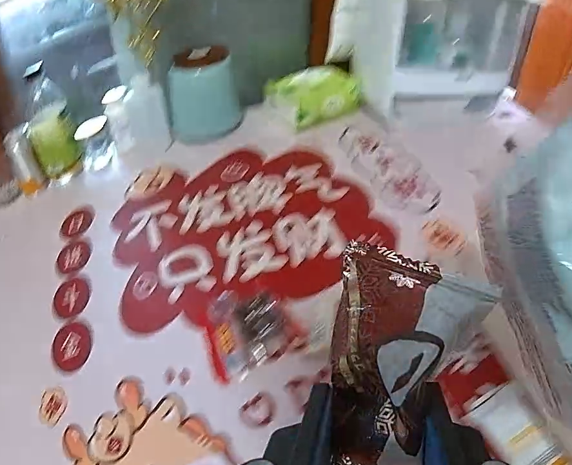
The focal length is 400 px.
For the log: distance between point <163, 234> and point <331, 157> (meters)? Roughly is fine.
0.26 metres
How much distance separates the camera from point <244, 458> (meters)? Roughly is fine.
0.28 metres
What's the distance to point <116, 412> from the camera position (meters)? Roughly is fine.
0.31 metres
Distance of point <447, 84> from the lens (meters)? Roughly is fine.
0.56 metres
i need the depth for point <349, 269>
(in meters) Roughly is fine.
0.12 metres
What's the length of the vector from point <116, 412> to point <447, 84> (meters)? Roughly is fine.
0.62 metres
